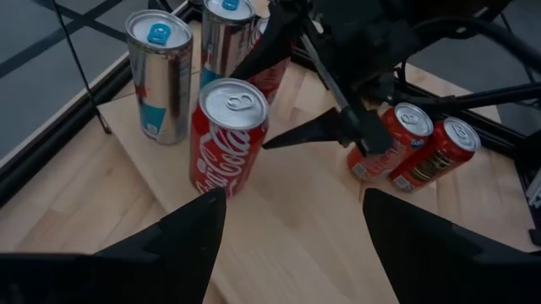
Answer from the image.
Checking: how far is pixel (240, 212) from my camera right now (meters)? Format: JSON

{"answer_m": 0.305}

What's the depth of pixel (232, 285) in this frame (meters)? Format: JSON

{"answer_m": 0.261}

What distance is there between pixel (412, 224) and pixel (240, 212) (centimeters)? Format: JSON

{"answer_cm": 24.5}

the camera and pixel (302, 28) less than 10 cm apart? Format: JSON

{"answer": false}

